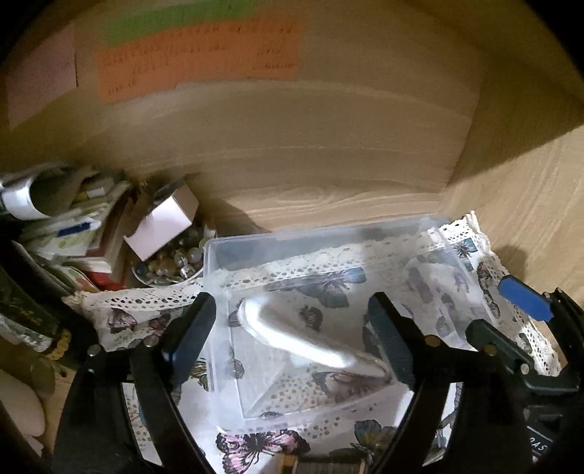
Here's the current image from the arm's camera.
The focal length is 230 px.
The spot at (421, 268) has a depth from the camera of 28 cm.
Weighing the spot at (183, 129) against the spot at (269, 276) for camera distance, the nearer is the spot at (183, 129).
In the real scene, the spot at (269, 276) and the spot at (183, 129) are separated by 19 cm, point to point.
